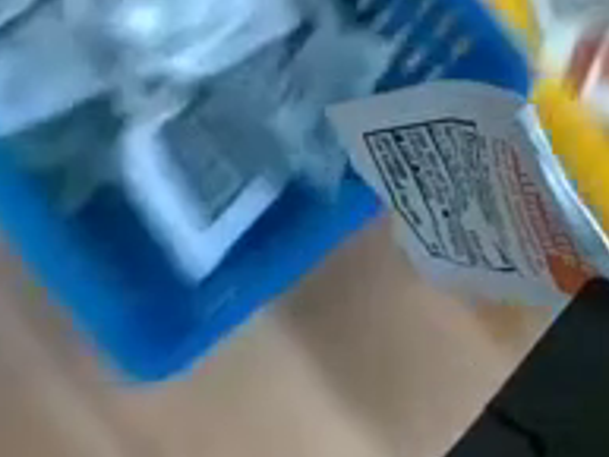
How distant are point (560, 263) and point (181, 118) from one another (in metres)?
0.146

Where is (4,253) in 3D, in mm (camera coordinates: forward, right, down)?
(280, -72, 6)

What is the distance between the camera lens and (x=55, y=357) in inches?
10.94

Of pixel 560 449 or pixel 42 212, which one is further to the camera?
pixel 42 212

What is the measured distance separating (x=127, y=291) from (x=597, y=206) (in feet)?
0.401

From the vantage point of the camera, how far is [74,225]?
0.256 meters

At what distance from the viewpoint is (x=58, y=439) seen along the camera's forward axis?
276mm

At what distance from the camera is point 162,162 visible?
9.66 inches

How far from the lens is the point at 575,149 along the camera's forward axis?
0.250 metres

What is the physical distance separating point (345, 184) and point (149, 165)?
0.166 feet

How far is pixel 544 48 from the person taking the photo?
29.1 cm

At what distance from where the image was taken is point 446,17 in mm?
248

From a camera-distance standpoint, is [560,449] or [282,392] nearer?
[560,449]

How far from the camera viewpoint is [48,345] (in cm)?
27.8

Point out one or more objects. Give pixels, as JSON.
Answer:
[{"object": "small packet", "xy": [474, 193]}]

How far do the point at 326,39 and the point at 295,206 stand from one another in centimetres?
4.4

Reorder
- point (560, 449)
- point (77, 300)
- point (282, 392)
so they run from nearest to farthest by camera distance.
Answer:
point (560, 449), point (77, 300), point (282, 392)

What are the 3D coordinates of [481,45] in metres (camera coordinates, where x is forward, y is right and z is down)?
(0.243, 0.043, -0.044)
